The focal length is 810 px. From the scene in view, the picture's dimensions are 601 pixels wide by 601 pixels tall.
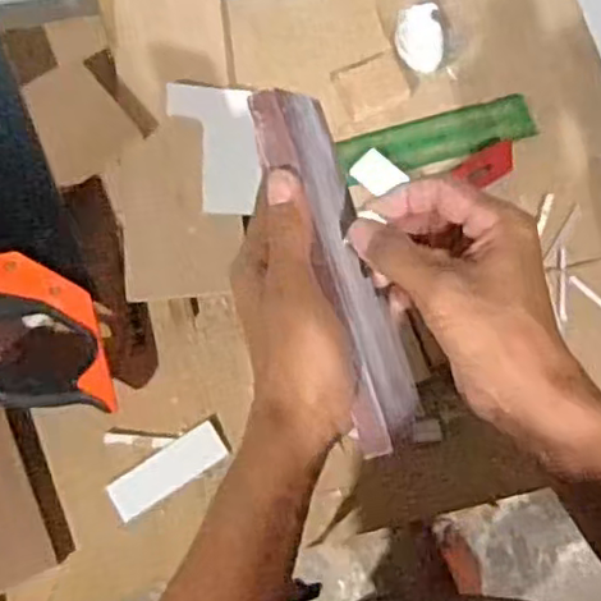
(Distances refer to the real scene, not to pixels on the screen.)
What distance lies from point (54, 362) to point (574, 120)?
0.523 m

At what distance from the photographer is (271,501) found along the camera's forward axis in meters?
0.376

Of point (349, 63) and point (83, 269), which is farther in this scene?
point (349, 63)

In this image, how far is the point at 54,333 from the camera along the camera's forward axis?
68.0 centimetres

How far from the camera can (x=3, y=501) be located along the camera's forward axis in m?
0.628

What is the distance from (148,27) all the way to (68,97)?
0.109 metres

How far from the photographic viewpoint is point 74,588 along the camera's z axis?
0.633 meters

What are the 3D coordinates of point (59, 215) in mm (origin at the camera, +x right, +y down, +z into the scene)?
(-203, -72, 694)

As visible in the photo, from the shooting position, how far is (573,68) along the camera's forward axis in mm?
784

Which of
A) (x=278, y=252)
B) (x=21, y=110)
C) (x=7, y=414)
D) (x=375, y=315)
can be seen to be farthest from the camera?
(x=21, y=110)

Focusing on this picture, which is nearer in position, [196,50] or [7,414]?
[7,414]

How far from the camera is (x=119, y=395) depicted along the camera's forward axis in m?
0.666

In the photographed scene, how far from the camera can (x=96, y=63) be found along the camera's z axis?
29.43 inches

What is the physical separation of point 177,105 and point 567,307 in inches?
15.46

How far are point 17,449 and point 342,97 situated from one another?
41.2 centimetres

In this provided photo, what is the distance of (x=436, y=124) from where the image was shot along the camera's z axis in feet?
2.439

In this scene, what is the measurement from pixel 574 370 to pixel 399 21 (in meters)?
0.501

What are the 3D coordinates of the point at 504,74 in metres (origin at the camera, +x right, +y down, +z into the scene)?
(0.201, -0.222, 0.779)

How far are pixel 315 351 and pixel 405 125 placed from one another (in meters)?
0.420

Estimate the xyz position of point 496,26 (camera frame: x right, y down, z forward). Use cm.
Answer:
(19.6, -27.4, 78.8)

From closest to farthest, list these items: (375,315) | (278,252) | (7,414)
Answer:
(278,252)
(375,315)
(7,414)

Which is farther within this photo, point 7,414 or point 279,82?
point 279,82

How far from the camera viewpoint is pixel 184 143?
726 mm
